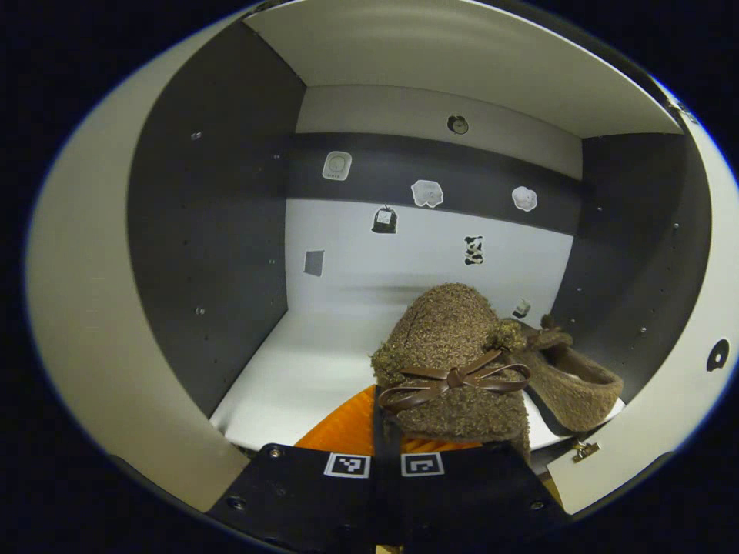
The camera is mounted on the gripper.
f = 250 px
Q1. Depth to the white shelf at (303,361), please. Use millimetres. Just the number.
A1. 269

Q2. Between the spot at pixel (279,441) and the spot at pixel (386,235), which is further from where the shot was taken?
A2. spot at pixel (386,235)

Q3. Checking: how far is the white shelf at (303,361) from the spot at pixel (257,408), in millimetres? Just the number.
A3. 94

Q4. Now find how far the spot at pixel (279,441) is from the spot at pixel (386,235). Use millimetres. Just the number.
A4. 308

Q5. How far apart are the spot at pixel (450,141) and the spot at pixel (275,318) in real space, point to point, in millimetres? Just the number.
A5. 385

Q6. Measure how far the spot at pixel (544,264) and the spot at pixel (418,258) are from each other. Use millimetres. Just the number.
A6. 230

